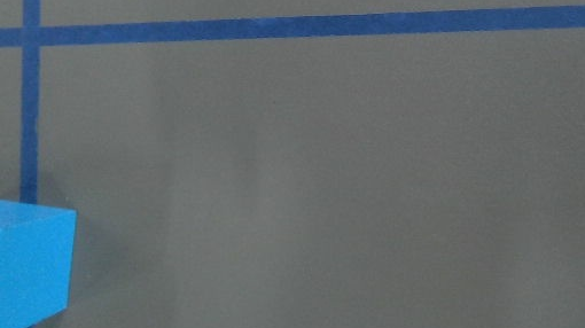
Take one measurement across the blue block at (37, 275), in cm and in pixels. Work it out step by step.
Physical size ~ 5.4 cm
Edges: (37, 205), (37, 321)
Apparent size = 321 - 205 = 116 px
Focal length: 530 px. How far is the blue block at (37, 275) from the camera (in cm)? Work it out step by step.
Depth = focal length * physical size / apparent size = 530 * 5.4 / 116 = 24.7 cm
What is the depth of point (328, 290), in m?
0.249
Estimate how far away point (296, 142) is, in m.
0.254
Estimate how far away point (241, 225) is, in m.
0.256
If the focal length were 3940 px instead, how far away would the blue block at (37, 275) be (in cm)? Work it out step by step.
Depth = focal length * physical size / apparent size = 3940 * 5.4 / 116 = 183.4 cm
